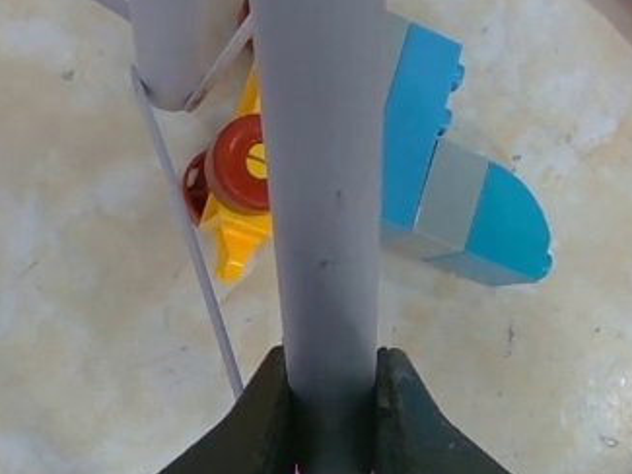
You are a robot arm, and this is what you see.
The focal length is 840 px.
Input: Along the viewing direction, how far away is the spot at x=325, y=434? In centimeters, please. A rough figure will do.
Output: approx. 12 centimeters
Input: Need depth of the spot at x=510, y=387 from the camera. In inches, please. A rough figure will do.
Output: approx. 12 inches
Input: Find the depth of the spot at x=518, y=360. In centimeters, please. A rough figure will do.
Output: approx. 30 centimeters
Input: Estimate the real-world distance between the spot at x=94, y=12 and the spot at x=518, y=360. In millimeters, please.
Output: approx. 191 millimeters
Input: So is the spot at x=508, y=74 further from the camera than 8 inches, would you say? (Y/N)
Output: Y
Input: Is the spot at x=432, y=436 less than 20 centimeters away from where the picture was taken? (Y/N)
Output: Y
